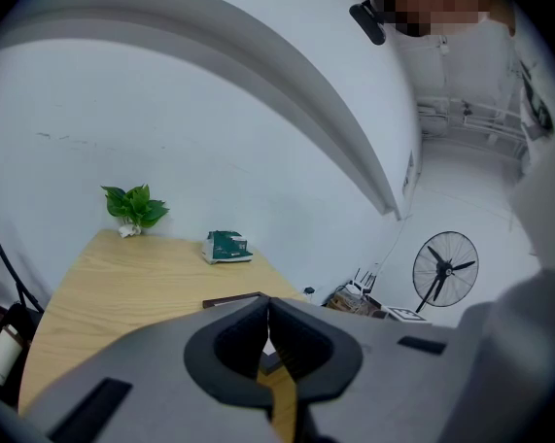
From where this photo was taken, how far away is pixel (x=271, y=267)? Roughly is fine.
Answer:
0.56 m.
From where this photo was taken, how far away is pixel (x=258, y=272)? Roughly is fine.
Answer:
0.48 m.
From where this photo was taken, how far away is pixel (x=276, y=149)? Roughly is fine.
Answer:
0.59 m.
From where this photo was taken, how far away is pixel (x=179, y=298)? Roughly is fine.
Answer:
0.25 m.
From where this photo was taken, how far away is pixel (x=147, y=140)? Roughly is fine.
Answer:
0.32 m.
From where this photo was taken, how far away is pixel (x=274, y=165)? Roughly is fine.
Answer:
0.61 m.
